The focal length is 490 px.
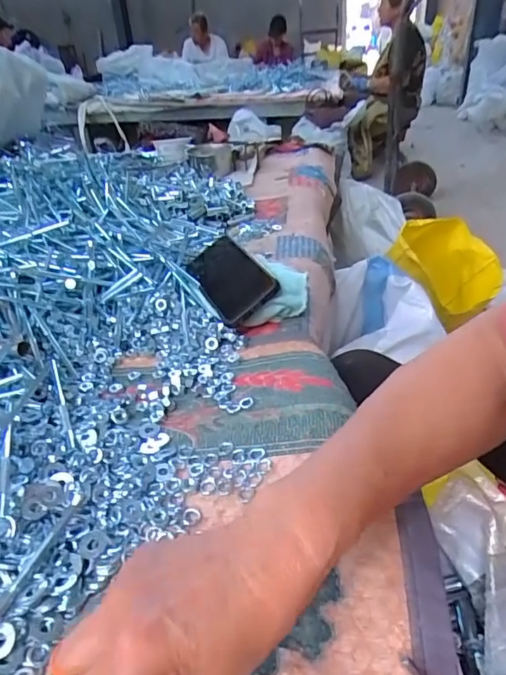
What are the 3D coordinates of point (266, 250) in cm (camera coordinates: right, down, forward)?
(2.1, -13.8, 76.9)

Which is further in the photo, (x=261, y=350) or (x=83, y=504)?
(x=261, y=350)

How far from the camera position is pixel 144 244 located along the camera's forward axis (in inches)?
25.30

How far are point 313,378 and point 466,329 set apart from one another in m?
0.151

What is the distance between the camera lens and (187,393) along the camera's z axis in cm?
46.8

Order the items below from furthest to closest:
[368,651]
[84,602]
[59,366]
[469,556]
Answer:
1. [59,366]
2. [469,556]
3. [84,602]
4. [368,651]

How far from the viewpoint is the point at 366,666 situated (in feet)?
0.885

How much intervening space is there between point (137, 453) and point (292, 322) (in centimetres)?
24.7

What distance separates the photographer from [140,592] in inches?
8.74

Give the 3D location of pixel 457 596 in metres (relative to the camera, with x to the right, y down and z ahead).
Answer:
(0.182, 0.230, 0.431)

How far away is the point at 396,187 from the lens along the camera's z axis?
7.136 feet

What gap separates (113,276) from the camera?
605mm

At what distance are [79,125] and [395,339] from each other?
1.820 metres

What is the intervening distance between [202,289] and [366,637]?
415 mm

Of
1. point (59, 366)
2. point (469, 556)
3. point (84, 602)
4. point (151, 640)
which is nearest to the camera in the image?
point (151, 640)

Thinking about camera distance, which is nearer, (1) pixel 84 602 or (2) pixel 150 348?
(1) pixel 84 602

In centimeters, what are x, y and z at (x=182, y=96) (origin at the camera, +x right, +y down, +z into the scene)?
(-33.3, -113.6, 228.6)

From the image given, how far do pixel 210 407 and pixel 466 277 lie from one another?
97.1 centimetres

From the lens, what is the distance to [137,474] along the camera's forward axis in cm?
37.9

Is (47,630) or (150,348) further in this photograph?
(150,348)

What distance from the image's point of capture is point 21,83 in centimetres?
84.0

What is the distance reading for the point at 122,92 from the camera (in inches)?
86.97

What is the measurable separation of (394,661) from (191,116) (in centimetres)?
235.3
